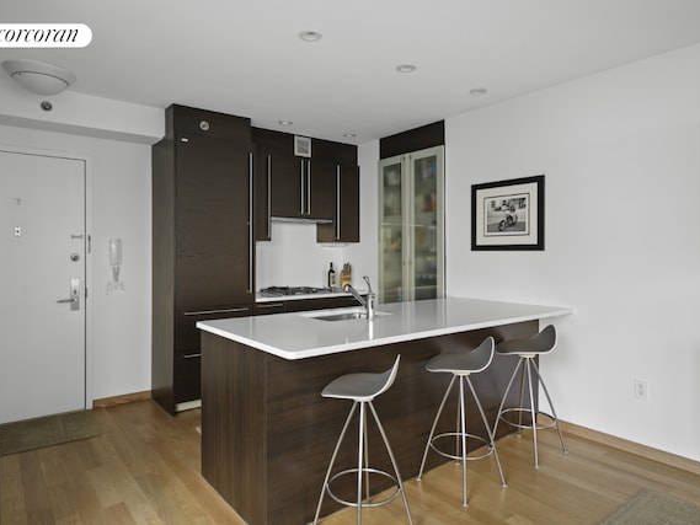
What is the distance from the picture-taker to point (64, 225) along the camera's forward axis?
391 centimetres

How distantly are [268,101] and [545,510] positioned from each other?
10.9 feet

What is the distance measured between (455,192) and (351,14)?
2118mm

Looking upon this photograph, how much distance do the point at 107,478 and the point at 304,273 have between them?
2887mm

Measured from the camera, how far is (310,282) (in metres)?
5.34

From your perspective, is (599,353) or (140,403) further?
(140,403)

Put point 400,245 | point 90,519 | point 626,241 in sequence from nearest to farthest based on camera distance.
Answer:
point 90,519 → point 626,241 → point 400,245

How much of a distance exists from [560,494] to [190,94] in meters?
3.59

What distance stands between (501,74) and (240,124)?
2200mm

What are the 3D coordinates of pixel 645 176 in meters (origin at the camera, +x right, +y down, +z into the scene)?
(1.86, -0.54, 3.02)

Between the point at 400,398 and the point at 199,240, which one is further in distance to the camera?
the point at 199,240

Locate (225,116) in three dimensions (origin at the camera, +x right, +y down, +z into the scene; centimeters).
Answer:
(-106, -125, 412)

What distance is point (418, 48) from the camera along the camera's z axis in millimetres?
2869

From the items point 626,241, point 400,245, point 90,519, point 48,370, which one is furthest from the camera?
point 400,245

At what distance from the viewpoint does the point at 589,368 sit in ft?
10.9

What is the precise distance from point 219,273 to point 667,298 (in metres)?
3.25

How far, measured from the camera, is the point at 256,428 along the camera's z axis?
2240 millimetres

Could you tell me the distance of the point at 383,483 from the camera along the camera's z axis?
2.61m

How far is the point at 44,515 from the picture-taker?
239 cm

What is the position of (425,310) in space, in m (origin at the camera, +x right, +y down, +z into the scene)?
(0.52, 0.33, 3.30)

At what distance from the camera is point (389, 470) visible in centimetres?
268

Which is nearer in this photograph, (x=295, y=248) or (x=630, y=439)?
(x=630, y=439)

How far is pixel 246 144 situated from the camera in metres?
4.24
